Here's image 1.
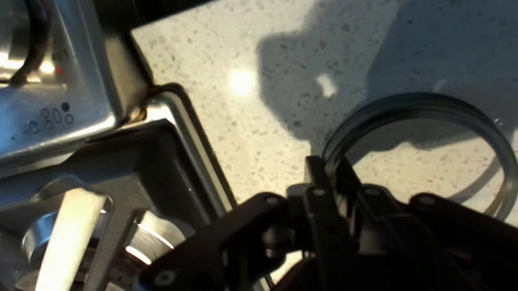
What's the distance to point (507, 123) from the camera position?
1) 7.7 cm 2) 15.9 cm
2
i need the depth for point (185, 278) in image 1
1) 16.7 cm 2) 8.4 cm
2
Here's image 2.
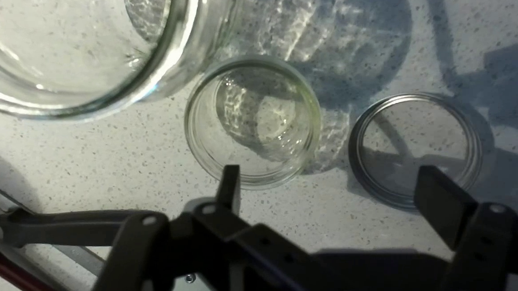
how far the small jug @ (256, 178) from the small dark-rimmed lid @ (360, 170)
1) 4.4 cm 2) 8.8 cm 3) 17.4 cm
2
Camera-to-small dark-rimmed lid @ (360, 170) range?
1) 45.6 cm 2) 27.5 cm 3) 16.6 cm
2
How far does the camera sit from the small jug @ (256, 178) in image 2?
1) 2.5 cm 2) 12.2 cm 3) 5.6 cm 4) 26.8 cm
4
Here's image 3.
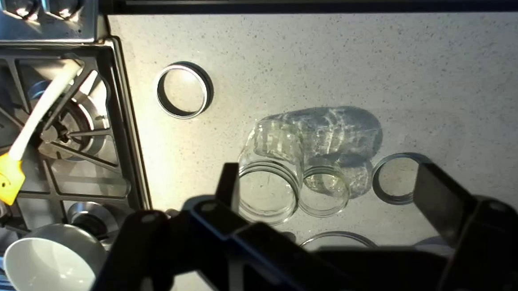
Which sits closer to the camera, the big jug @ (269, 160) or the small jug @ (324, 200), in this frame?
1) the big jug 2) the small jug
1
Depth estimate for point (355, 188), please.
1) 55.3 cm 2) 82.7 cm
1
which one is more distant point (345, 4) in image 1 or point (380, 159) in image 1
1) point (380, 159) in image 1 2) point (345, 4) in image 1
1
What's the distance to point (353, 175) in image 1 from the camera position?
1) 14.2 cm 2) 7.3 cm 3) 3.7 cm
1
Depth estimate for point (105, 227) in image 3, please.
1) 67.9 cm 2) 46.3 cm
1
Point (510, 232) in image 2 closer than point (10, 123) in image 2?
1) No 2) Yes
2
